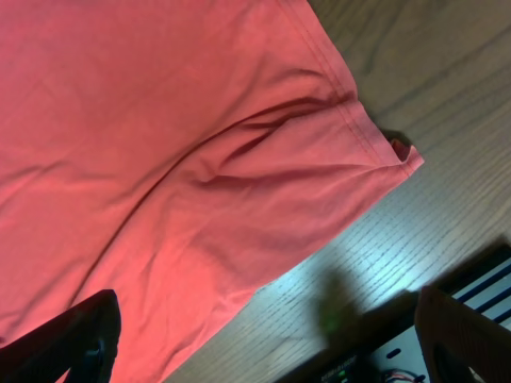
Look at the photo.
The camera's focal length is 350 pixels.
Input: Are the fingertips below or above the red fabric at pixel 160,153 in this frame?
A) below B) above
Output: A) below
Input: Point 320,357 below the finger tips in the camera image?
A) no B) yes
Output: B) yes
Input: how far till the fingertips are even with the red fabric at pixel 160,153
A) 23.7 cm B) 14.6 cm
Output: A) 23.7 cm
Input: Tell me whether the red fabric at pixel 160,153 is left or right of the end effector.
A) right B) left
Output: B) left
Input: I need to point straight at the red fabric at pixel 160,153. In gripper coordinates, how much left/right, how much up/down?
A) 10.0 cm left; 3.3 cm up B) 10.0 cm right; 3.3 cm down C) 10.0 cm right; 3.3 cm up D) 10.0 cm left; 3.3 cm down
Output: D) 10.0 cm left; 3.3 cm down
